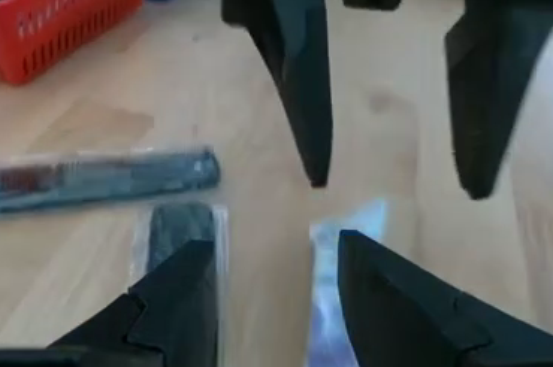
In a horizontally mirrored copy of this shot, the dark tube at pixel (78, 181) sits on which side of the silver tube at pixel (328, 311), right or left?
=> right
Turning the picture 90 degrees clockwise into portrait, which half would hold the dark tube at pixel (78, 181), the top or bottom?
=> top
